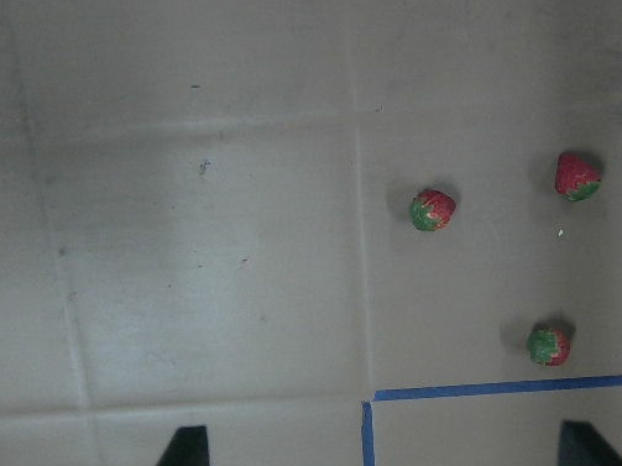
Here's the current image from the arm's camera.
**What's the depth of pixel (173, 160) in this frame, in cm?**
About 45.8 centimetres from the camera.

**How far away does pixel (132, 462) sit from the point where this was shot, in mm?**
Its depth is about 520 millimetres.

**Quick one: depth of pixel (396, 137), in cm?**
Looks like 44.6 centimetres.

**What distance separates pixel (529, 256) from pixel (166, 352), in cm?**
Roughly 31.5 centimetres.

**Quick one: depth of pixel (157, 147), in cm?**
Roughly 45.6 centimetres from the viewpoint.

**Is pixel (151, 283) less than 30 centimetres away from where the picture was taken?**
no

